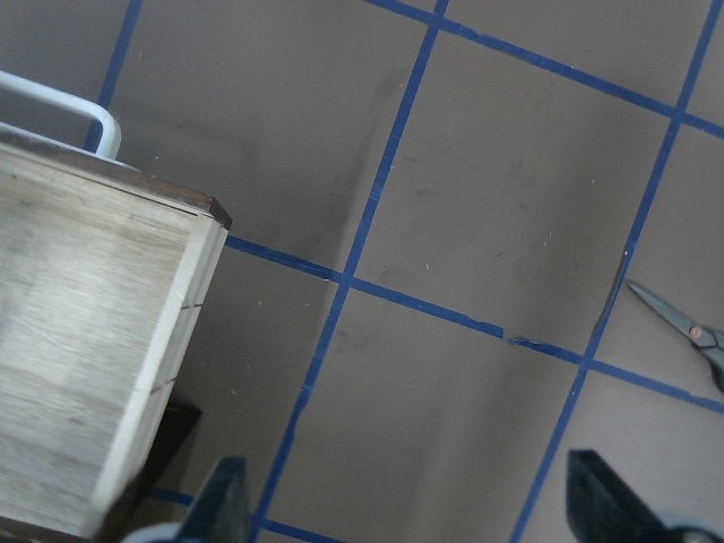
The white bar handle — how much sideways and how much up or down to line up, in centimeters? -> 20.2 to the left, then 14.8 up
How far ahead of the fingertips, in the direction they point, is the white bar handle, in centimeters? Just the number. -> 17.2
